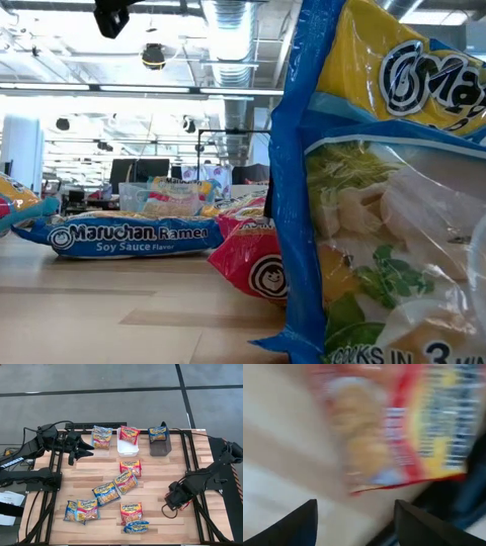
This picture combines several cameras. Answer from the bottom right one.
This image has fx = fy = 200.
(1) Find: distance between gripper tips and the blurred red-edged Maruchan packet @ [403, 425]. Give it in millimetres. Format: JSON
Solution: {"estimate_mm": 76}
